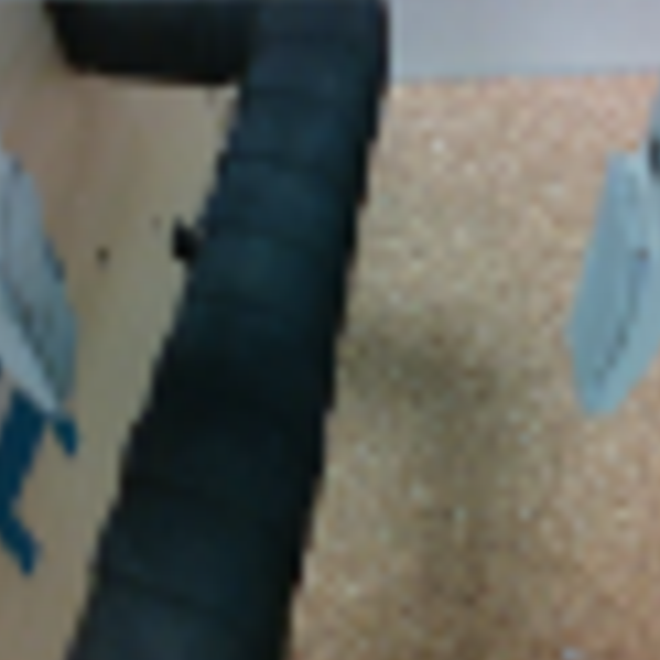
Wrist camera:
> what depth is the point at x=373, y=221 at
A rough figure will do. Tell me briefly.
42cm or so.
> which one closer to camera, the point at x=416, y=91 or the point at x=459, y=362? Tell me briefly.
the point at x=459, y=362
> What's the distance from my viewpoint to the point at x=330, y=503? A rough figure will do. Tell me briefly.
About 34cm.
